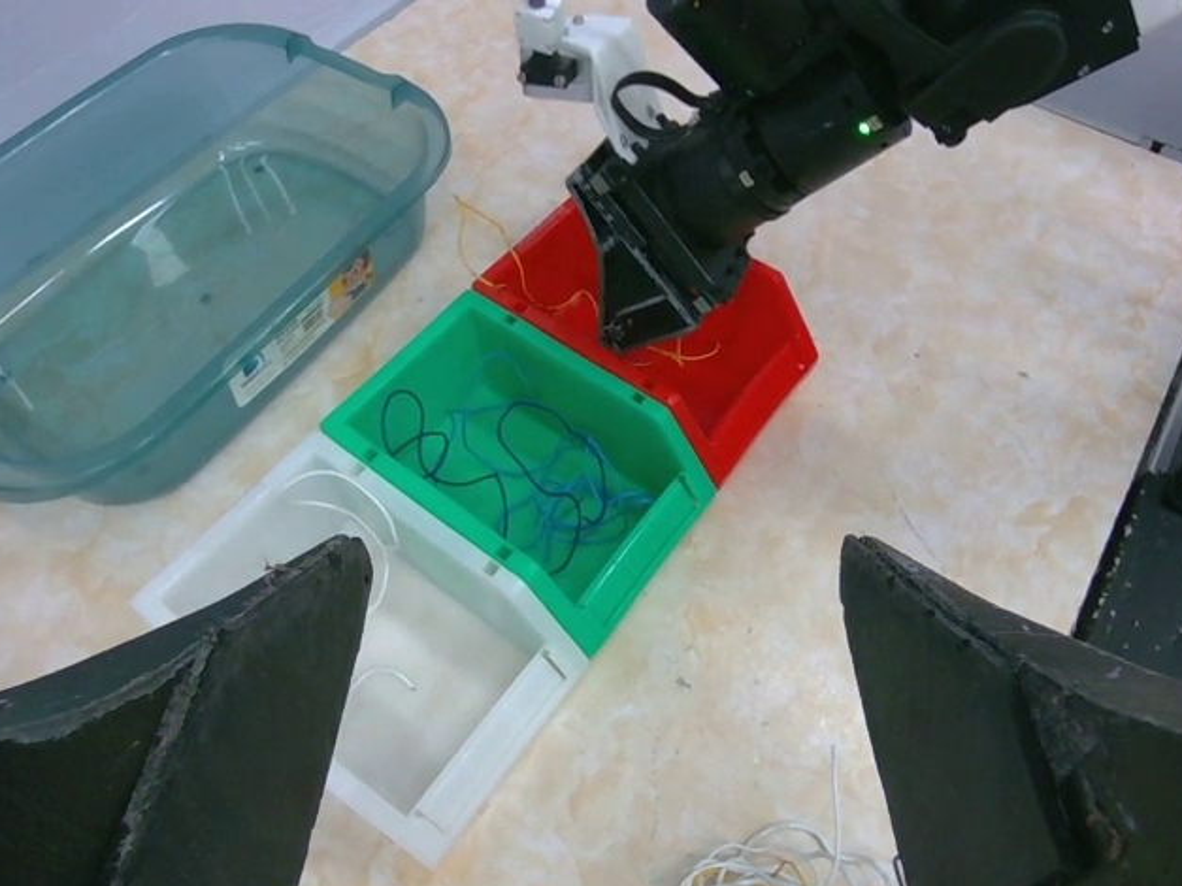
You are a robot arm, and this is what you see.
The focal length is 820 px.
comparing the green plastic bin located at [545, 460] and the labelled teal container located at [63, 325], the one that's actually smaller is the green plastic bin.
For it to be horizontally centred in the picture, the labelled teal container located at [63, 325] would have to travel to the right.
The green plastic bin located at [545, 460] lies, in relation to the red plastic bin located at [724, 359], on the left side of it in the image.
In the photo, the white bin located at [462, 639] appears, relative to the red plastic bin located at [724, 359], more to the left.
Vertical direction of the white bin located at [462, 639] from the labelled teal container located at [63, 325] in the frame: down
